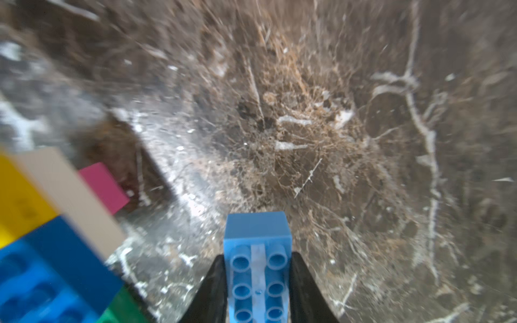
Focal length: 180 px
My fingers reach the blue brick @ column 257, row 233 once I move 0.1 cm left, 2.2 cm up and 0.1 cm back.
